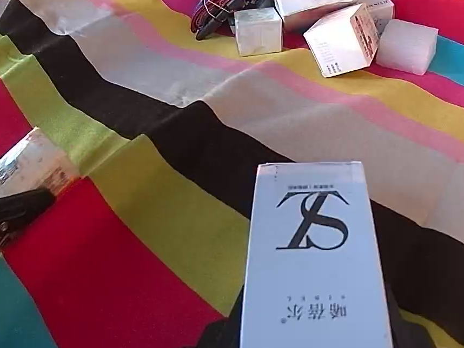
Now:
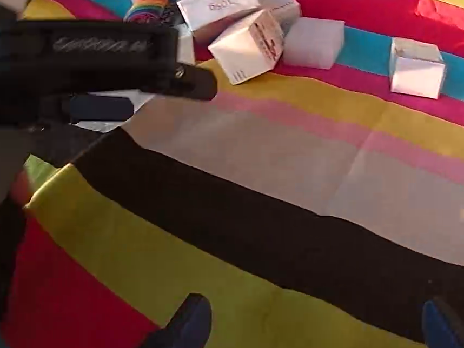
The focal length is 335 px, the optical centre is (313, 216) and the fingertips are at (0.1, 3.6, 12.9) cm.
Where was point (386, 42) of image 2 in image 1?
out of view
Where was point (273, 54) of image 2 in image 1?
[370, 51]
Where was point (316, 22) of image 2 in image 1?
[410, 26]
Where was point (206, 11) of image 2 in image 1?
out of view
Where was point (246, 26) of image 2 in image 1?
[343, 18]
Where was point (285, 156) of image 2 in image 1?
[381, 158]
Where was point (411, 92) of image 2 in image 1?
out of view
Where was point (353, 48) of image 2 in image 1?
[445, 58]
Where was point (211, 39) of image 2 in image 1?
[304, 27]
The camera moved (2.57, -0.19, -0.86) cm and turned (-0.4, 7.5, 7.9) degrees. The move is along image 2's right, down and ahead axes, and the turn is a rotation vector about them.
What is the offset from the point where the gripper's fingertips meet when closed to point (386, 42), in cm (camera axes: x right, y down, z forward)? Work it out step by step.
Same point in image 1: out of view, so can't triangulate
Depth by eye ≈ 28.8 cm
Right of the camera ≈ 7.1 cm
Down from the camera ≈ -16.9 cm
From the fingertips = (right, down, depth) - fingertips = (7.1, -16.9, 28.8) - (0.1, 3.6, 12.9) = (7.0, -20.5, 15.9) cm
Between the fingers? no
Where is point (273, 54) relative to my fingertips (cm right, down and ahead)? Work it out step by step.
Same point in image 1: (370, 51)
Lens distortion: too large to triangulate
Depth by eye ≈ 24.5 cm
Right of the camera ≈ -3.2 cm
Down from the camera ≈ -13.1 cm
From the fingertips = (right, down, depth) - fingertips = (-3.2, -13.1, 24.5) - (0.1, 3.6, 12.9) = (-3.3, -16.7, 11.6) cm
Between the fingers? no
